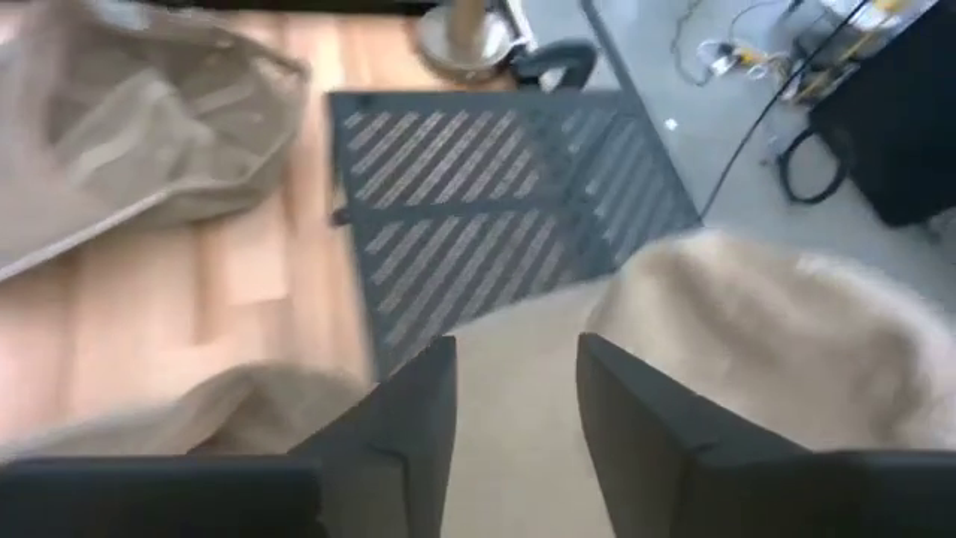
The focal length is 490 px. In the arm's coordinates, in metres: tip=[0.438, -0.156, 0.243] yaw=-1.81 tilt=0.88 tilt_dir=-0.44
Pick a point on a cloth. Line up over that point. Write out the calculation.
Cloth: pixel (151, 103)
Where the gripper would land: (436, 440)
Error right in the image ≈ -0.215 m
Error up in the image ≈ 0.250 m
Image right, in the arm's axes = (cos(yaw), sin(yaw)) = (cos(-1.81), sin(-1.81)) = (-0.237, -0.972)
Image up, in the arm's axes = (-sin(yaw), cos(yaw)) = (0.972, -0.237)
Move = error right × image right + error up × image up = -0.215 × (-0.237, -0.972) + 0.250 × (0.972, -0.237) = (0.294, 0.150) m
Target = tip + move = (0.438, -0.156) + (0.294, 0.150) = (0.732, -0.006) m
Distance to move = √(0.294² + 0.150²) = 0.330 m
Lined up to begin with (within 0.02 m)? 0.330 ≥ 0.02, so no
